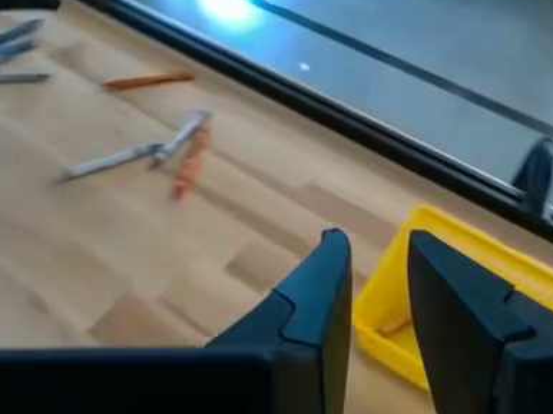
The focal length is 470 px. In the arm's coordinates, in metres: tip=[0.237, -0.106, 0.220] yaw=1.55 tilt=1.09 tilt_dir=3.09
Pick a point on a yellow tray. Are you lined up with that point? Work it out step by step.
Yellow tray: pixel (381, 307)
Going straight down, the gripper lands: below the image
Offset right in the image ≈ 0.033 m
Offset up in the image ≈ 0.089 m
Image right, in the arm's axes = (cos(yaw), sin(yaw)) = (cos(1.55), sin(1.55)) = (0.021, 1.000)
Image up, in the arm's axes = (-sin(yaw), cos(yaw)) = (-1.000, 0.021)
Move = offset right * image right + offset up * image up = 0.033 * (0.021, 1.000) + 0.089 * (-1.000, 0.021) = (-0.088, 0.035) m
Goal = tip + move = (0.237, -0.106) + (-0.088, 0.035) = (0.149, -0.071) m
Length of the move = sqrt((-0.088)^2 + 0.035^2) = 0.095 m
Lined up (within 0.02 m)? 0.095 >= 0.02, so no
